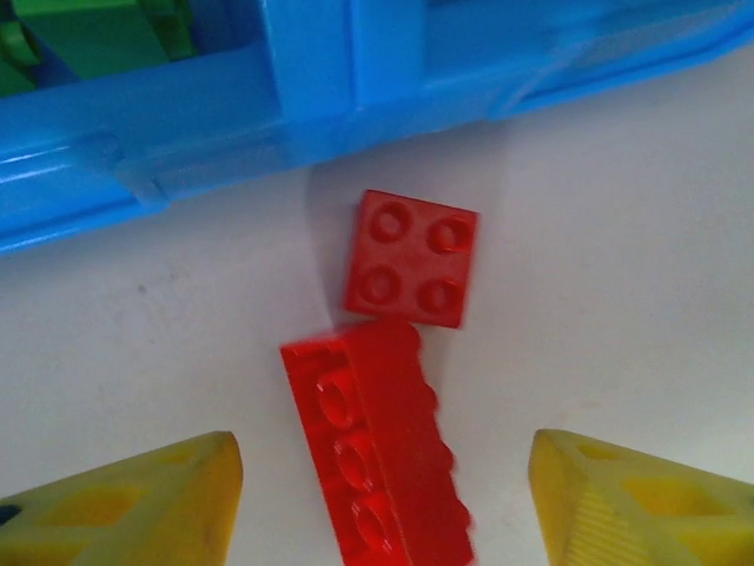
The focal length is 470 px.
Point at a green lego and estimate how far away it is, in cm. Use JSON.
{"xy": [100, 38], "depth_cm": 8.7}
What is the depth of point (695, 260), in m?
0.16
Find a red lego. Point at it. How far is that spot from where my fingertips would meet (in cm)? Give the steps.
Where the fingertips would meet: pixel (385, 454), depth ≈ 9.4 cm
Red lego: pixel (365, 401), depth ≈ 10.7 cm
Ahead = object depth - fingertip depth = 10.7 - 9.4 = 1.3 cm
Right of the fingertips ≈ -0.4 cm
Down from the fingertips ≈ -0.7 cm
Straight-line distance = √(ahead² + right² + down²) = √(1.3² + (-0.4)² + (-0.7)²) = 1.5 cm
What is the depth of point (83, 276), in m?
0.12
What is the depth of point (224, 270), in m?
0.13
